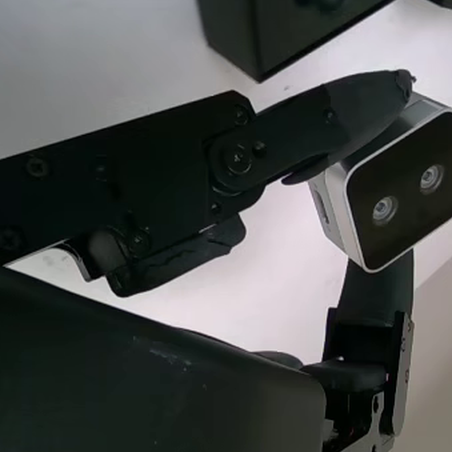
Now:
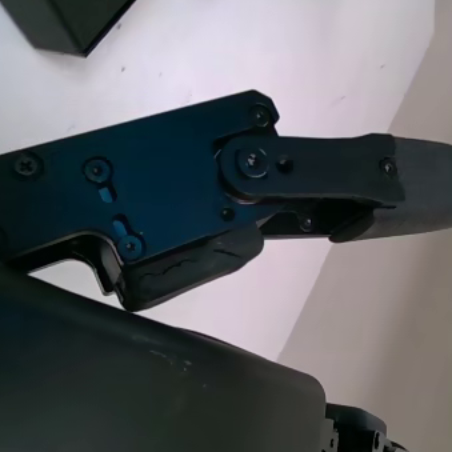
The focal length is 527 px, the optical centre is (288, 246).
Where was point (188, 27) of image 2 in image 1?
[372, 63]
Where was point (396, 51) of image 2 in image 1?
out of view
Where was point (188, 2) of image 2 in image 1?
[385, 37]
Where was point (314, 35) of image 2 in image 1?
out of view
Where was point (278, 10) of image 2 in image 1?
out of view
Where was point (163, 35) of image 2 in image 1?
[343, 64]
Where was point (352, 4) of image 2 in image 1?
out of view
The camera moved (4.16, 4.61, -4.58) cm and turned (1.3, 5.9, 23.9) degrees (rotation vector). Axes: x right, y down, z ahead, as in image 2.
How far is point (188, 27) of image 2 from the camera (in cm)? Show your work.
Same point in image 1: (372, 63)
Lens distortion: small
With the camera's turn undone = (372, 63) rotated by (-1.3, -5.9, -23.9) degrees = (241, 70)
Shift in x = 241 - 188 = 53 px
Pixels from centre = 241 - 288 = -47 px
Depth = (focal length * move right - pixels from centre * move ahead) / shift = (527 * 4.16 - (-47) * (-4.58)) / 53 = (2192.32 - 215.26) / 53 = 1977.06 / 53 = 37.3 cm
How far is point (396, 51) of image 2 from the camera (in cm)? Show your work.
Same point in image 1: out of view, so can't triangulate
Depth by eye: about 84.3 cm
